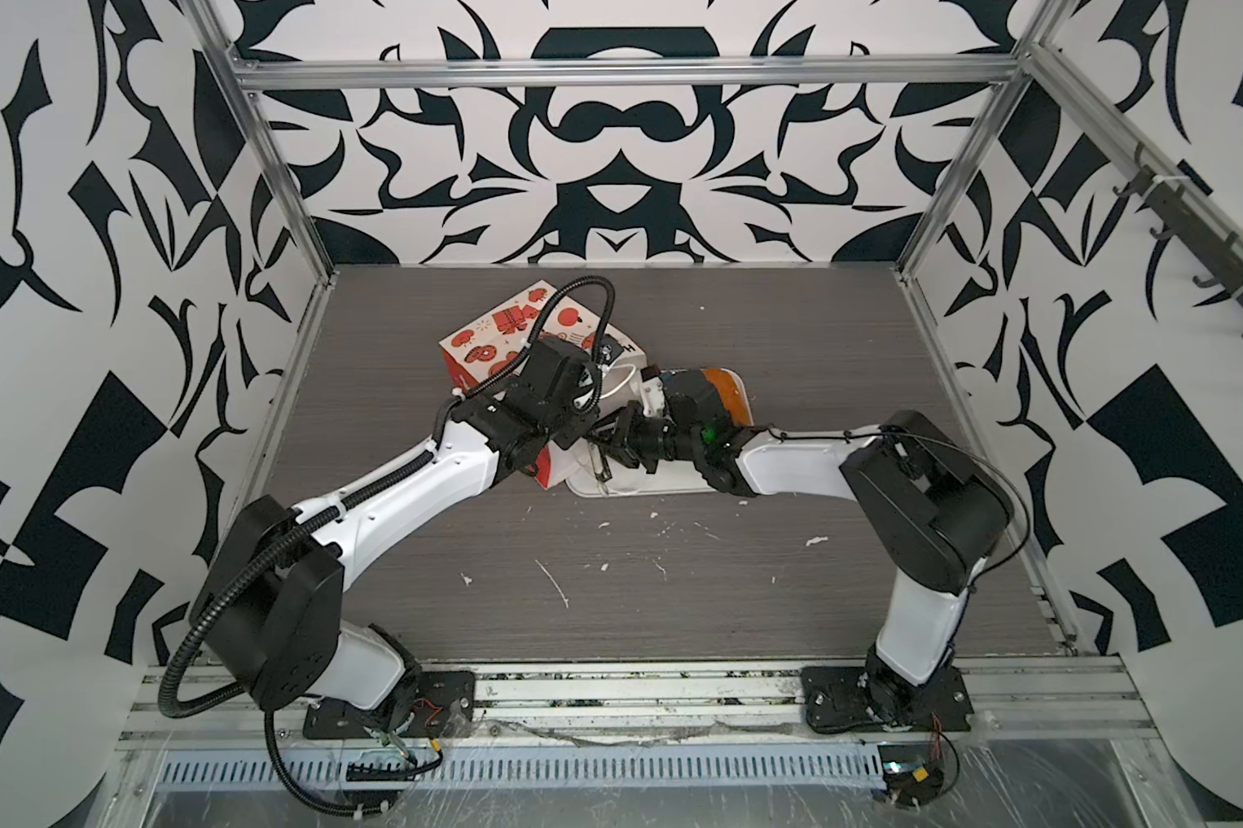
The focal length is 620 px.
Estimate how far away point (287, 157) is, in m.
1.076
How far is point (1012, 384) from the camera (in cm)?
97.1
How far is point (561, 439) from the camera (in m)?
0.775
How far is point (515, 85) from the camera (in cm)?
98.8
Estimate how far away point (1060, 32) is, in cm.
88.9
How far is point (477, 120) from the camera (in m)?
1.034
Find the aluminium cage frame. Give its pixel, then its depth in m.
(1016, 66), 0.934 m
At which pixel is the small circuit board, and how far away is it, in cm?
(906, 769), 71.9 cm
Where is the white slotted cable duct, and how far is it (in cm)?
(523, 764), 71.4 cm
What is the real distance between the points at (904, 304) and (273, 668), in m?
1.180
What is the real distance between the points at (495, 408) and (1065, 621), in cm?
85.7
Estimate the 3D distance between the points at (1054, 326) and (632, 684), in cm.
76.4
